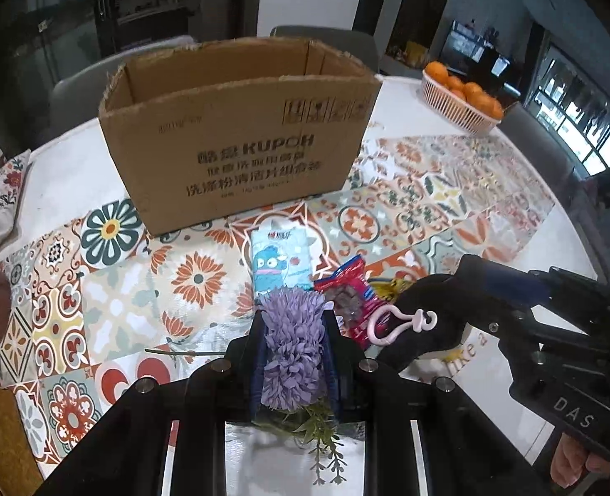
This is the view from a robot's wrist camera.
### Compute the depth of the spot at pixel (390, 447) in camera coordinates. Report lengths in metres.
0.045 m

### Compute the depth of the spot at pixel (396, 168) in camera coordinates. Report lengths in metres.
0.363 m

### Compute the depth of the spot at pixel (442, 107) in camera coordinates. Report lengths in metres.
0.515 m

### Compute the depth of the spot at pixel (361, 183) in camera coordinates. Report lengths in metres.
0.329 m

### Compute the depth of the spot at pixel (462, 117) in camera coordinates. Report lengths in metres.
0.493 m

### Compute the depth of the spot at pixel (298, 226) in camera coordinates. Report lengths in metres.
0.277 m

